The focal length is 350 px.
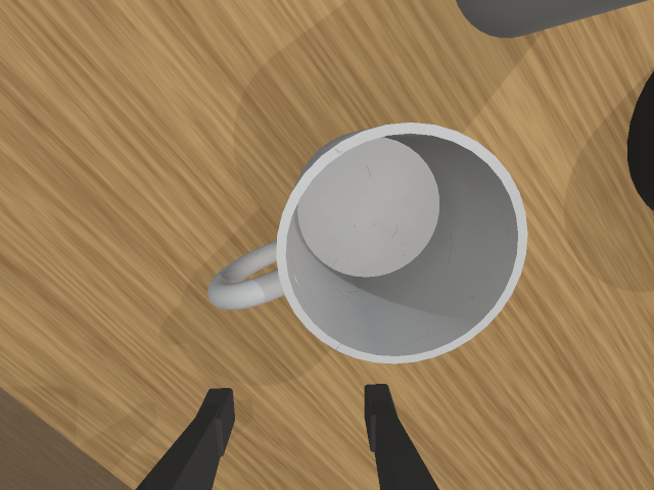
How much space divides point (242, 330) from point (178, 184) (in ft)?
0.290

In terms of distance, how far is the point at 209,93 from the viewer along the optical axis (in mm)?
169

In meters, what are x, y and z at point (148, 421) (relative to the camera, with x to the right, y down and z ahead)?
(-0.111, 0.110, 0.221)

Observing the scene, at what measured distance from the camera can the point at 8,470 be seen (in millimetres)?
1363

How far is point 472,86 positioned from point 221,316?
0.587 feet

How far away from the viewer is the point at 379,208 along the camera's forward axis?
0.602ft

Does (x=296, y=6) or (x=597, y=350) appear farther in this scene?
(x=597, y=350)

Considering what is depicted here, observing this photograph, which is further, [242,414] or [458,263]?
[242,414]

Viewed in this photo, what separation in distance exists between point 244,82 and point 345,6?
57 millimetres

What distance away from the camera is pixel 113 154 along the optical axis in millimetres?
176

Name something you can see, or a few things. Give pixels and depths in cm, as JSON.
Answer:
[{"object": "mug", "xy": [390, 244], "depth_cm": 18.9}]

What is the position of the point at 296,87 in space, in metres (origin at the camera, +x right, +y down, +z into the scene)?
(-0.014, -0.075, 0.170)

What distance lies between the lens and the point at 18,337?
202 mm

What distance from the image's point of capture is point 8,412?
50.80 inches

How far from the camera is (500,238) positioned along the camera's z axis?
0.405 ft

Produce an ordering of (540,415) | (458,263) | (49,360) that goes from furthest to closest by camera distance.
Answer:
1. (540,415)
2. (49,360)
3. (458,263)

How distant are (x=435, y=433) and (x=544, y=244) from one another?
0.137m

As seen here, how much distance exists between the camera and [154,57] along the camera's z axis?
164 millimetres
